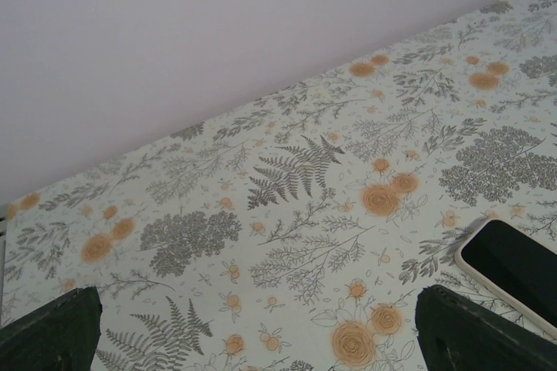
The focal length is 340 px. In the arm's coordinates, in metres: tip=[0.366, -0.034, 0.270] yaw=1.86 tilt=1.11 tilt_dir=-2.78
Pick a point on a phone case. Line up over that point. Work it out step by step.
Phone case: pixel (546, 326)
Spot straight below the gripper: below the image
Offset right in the image ≈ 0.225 m
Offset up in the image ≈ 0.056 m
Image right, in the arm's axes = (cos(yaw), sin(yaw)) = (cos(1.86), sin(1.86)) = (-0.285, 0.958)
Image up, in the arm's axes = (-sin(yaw), cos(yaw)) = (-0.958, -0.285)
Move = offset right · image right + offset up · image up = 0.225 · (-0.285, 0.958) + 0.056 · (-0.958, -0.285) = (-0.118, 0.200) m
New position = tip + move = (0.366, -0.034) + (-0.118, 0.200) = (0.248, 0.166) m
Length of the move = √((-0.118)² + 0.200²) = 0.232 m
Lined up to begin with (within 0.02 m)? 0.232 ≥ 0.02, so no
